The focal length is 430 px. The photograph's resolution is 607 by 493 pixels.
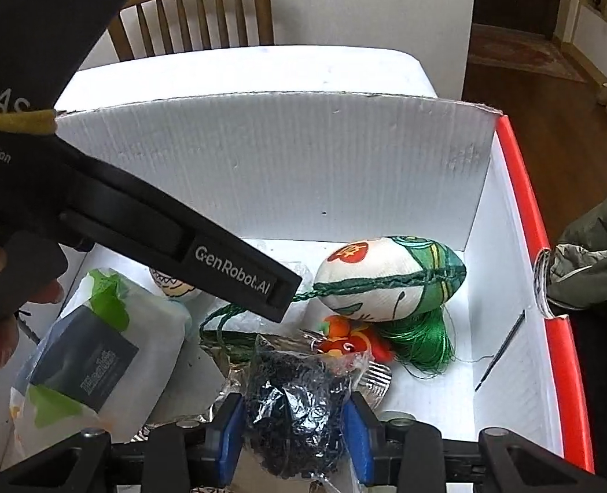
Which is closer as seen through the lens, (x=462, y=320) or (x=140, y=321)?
(x=140, y=321)

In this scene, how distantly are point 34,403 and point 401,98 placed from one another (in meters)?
0.224

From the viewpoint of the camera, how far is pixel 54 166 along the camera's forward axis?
94mm

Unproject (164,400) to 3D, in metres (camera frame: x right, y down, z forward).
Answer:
(-0.076, 0.082, 0.216)

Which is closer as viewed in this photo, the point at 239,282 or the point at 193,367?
the point at 239,282

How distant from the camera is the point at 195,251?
0.384 feet

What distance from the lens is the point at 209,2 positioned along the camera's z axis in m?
0.996

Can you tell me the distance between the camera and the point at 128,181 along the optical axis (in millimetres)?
104

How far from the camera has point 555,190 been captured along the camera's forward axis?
1.418 meters

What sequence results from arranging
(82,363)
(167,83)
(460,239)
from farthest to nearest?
(167,83) > (460,239) > (82,363)

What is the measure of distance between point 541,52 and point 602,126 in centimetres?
80.2

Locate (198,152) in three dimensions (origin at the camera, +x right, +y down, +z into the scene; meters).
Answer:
(-0.061, -0.056, 0.246)

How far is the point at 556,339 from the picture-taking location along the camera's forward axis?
119 millimetres

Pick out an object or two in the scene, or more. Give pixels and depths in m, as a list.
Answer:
- ornament (389, 279): 0.189 m
- dark label (101, 359): 0.189 m

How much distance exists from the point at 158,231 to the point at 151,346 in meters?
0.114

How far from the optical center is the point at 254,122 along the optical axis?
0.745 ft

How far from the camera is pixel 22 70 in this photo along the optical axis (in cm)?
7.8

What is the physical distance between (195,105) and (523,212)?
0.562 ft
